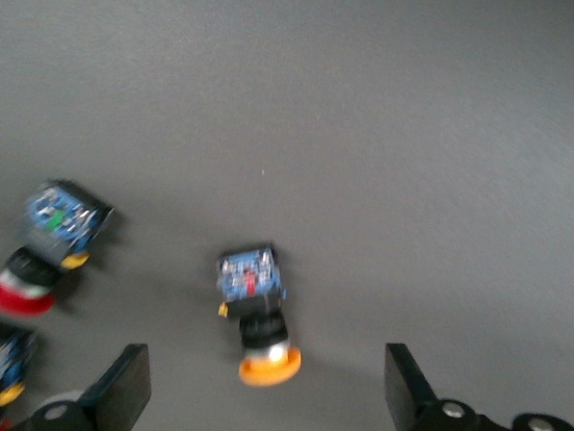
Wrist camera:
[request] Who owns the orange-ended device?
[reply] Can't tell from the photo.
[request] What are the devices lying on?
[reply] They are lying on a plain grey surface.
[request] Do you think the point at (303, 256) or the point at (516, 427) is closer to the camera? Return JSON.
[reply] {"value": "point at (516, 427)"}
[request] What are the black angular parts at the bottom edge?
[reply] They are the fingers of the gripper.
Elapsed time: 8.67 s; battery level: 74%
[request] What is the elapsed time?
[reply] The elapsed time is 8.67 s.
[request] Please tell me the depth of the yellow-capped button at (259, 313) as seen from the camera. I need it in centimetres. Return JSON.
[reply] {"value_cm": 23.6}
